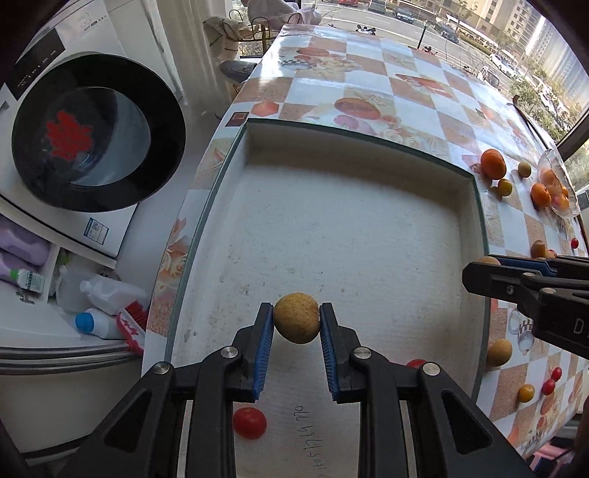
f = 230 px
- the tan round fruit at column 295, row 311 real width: 0.023 m.
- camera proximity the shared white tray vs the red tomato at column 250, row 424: The red tomato.
